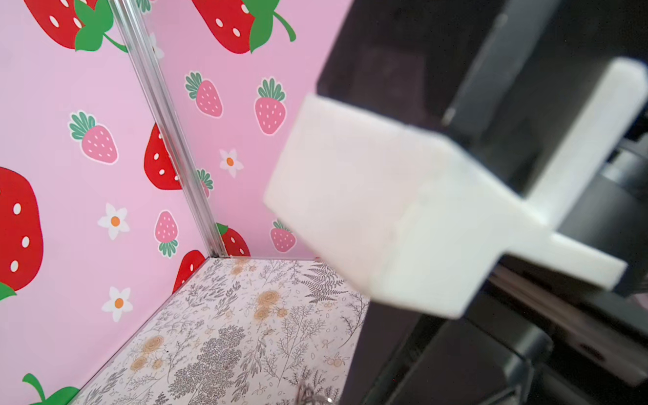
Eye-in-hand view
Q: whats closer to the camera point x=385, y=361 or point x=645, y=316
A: Point x=645, y=316
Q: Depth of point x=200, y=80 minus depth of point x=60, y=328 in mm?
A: 180mm
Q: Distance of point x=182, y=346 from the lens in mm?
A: 522mm
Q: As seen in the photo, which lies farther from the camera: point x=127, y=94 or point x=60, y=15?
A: Point x=127, y=94
